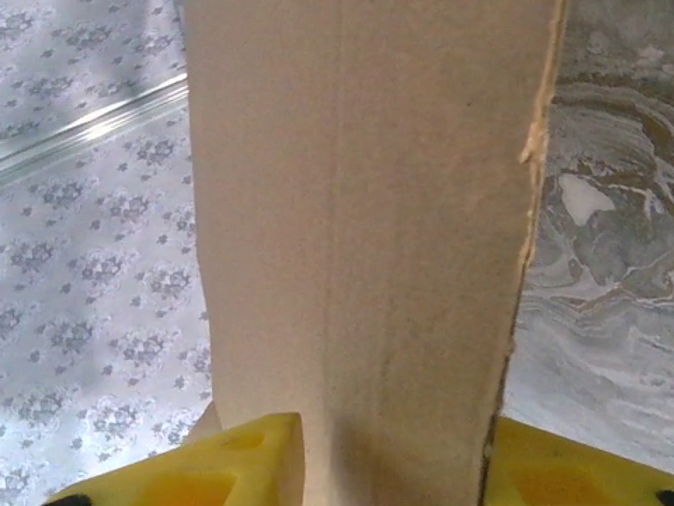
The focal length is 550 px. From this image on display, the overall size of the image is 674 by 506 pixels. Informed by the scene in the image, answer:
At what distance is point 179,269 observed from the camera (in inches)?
28.55

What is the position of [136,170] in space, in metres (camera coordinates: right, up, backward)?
(-0.270, 0.112, -0.751)

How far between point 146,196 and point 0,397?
292mm

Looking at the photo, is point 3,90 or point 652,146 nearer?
point 652,146

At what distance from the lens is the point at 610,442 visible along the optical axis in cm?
23.9

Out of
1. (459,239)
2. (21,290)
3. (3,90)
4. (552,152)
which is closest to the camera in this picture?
(459,239)

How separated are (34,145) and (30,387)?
30.4 cm

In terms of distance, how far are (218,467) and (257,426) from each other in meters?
0.01

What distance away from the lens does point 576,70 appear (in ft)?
0.48

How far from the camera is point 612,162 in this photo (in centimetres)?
15.2

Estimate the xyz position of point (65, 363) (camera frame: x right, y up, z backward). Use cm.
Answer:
(-32.7, -13.3, -68.4)

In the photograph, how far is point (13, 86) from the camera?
2.052ft

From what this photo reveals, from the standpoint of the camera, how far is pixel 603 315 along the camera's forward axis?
19.5 centimetres

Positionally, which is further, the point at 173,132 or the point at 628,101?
the point at 173,132

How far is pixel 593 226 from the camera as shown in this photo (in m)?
0.17

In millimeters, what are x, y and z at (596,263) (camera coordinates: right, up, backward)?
(89, -4, -183)

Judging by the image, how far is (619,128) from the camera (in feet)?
0.47

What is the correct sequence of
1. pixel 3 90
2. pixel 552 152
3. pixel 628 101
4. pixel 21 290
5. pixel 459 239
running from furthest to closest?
pixel 21 290, pixel 3 90, pixel 552 152, pixel 628 101, pixel 459 239

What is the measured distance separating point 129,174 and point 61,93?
0.422 ft

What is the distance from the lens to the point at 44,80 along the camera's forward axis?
2.109 ft

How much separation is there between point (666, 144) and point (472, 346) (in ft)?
0.32

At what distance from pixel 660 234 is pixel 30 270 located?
731mm

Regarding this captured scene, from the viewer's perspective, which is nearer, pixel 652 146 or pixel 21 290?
pixel 652 146
